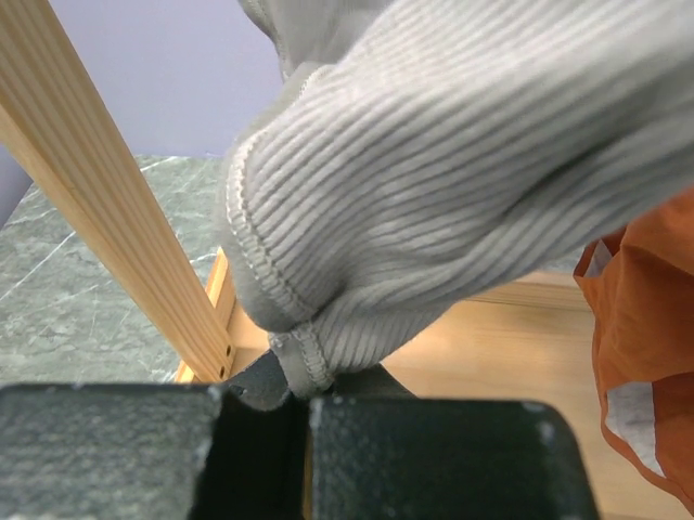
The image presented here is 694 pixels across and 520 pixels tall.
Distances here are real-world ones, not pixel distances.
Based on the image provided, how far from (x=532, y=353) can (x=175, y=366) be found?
36.2cm

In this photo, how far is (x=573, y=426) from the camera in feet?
1.266

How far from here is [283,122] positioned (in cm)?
6.7

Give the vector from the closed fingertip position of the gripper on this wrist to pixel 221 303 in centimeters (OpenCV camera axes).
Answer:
(-11.8, 2.4, 27.6)

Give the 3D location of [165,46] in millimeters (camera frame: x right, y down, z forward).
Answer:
(-200, -241, 468)

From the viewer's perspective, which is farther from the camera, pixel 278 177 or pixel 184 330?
pixel 184 330

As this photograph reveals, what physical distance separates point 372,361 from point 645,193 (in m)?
0.054

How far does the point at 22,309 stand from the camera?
1.539 ft

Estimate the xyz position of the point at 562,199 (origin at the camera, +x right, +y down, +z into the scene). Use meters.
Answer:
(0.033, -0.009, 0.063)

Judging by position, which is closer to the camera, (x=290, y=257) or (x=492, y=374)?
(x=290, y=257)

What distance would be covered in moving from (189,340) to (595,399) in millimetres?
372

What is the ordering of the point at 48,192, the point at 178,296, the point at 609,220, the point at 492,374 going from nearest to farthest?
the point at 609,220, the point at 48,192, the point at 178,296, the point at 492,374

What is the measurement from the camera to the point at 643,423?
25.8cm

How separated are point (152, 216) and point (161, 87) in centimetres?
33.7

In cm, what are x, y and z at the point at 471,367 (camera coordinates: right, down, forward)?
(12.4, 10.4, 41.8)

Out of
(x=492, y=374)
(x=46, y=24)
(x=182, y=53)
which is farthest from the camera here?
(x=182, y=53)

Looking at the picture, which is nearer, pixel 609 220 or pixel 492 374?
pixel 609 220

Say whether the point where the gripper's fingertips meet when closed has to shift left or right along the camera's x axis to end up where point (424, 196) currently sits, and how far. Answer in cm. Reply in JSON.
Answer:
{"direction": "right", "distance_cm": 1.8}

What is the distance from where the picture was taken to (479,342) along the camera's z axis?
0.432 m

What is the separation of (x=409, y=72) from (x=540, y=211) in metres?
0.029

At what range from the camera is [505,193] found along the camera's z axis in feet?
0.210

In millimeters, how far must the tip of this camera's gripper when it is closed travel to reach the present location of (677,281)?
142

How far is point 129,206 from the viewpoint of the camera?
23.0 cm

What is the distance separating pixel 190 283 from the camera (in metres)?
0.311

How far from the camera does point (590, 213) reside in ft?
0.207

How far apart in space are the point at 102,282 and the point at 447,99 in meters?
0.522

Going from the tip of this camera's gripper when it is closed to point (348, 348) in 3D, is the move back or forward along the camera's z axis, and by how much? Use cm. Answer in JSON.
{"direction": "back", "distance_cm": 6.7}
